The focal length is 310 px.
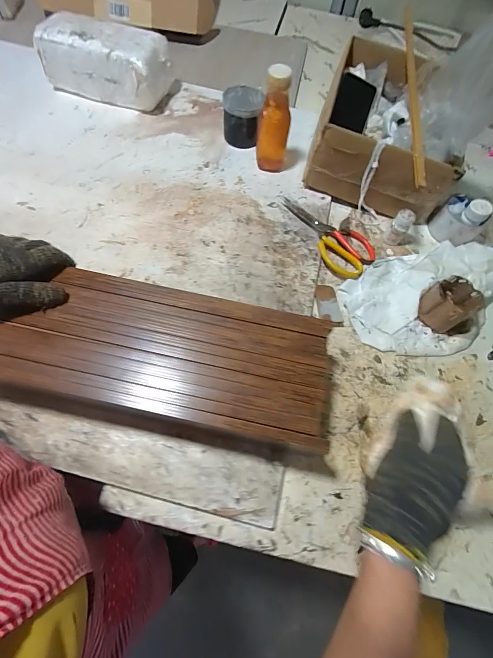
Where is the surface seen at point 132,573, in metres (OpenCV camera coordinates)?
(-0.162, 0.348, 0.434)

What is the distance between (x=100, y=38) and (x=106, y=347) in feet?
2.111

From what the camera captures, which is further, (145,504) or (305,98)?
(305,98)

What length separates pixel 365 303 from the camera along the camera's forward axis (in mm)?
511

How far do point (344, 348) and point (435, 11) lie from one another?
104.9 cm

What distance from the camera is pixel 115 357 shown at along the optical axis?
13.56 inches

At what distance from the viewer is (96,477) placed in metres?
0.366

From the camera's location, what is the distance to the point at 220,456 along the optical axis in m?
0.385

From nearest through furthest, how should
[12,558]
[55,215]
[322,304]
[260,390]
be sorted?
1. [12,558]
2. [260,390]
3. [322,304]
4. [55,215]

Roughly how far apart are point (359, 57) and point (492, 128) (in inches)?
13.97

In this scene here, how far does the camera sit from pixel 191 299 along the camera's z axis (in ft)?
1.252

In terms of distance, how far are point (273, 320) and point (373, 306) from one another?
9.02 inches

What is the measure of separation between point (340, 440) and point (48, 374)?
0.369m

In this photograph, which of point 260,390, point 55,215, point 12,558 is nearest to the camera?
point 12,558

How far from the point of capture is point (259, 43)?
81.2 cm

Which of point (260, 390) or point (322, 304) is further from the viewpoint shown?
point (322, 304)

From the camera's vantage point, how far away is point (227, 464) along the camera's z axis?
0.382m

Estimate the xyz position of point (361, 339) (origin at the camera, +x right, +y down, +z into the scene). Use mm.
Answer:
(185, 17, 490)

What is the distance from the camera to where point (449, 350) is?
48.8cm

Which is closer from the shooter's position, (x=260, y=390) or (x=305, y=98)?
(x=260, y=390)

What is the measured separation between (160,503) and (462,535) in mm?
379

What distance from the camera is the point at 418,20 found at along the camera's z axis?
0.878 metres

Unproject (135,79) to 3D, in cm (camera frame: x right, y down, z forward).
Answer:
(-21.8, -48.9, 59.9)
